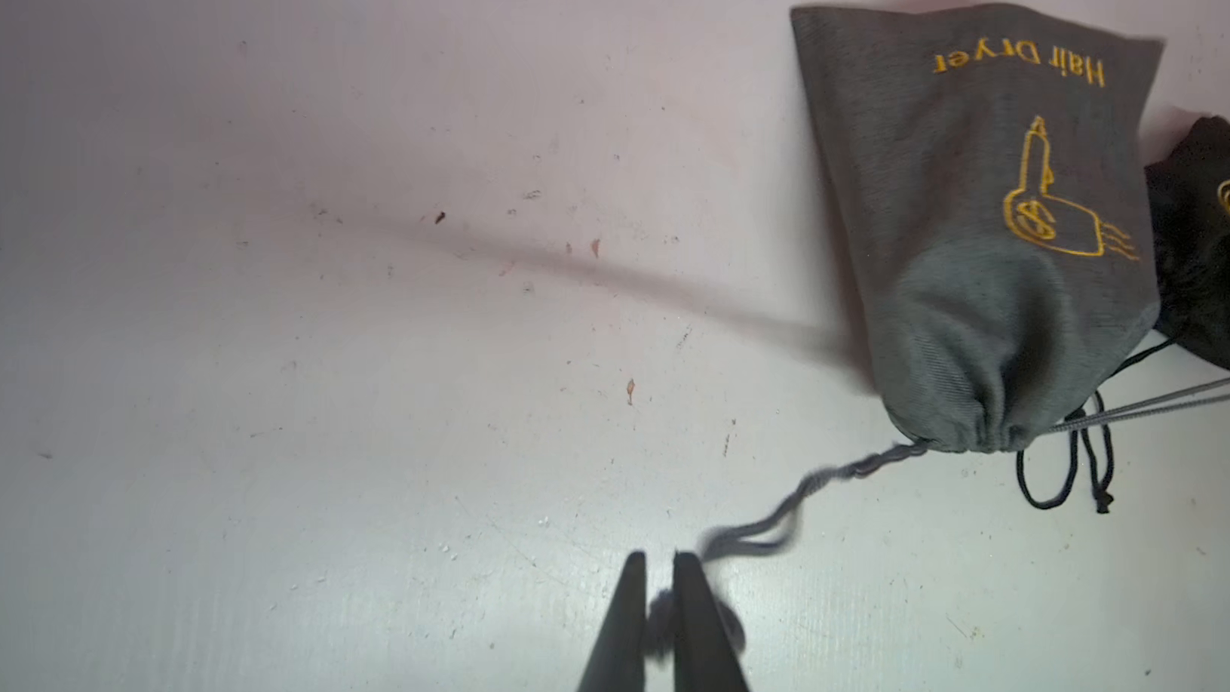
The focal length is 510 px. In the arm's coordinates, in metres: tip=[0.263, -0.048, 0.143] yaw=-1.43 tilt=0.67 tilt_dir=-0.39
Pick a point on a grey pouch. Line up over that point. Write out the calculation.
Grey pouch: pixel (975, 111)
Going straight down, the gripper lands at: (545, 452)
Offset right in the image ≈ 0.197 m
Offset up in the image ≈ 0.150 m
Image right, in the arm's axes = (cos(yaw), sin(yaw)) = (cos(-1.43), sin(-1.43)) = (0.140, -0.990)
Image up, in the arm's axes = (-sin(yaw), cos(yaw)) = (0.990, 0.140)
Move = offset right × image right + offset up × image up = 0.197 × (0.140, -0.990) + 0.150 × (0.990, 0.140) = (0.176, -0.174) m
New position = tip + move = (0.263, -0.048) + (0.176, -0.174) = (0.439, -0.222) m
Length of the move = √(0.176² + (-0.174)²) = 0.247 m
Lined up already (within 0.02 m)? 0.247 ≥ 0.02, so no
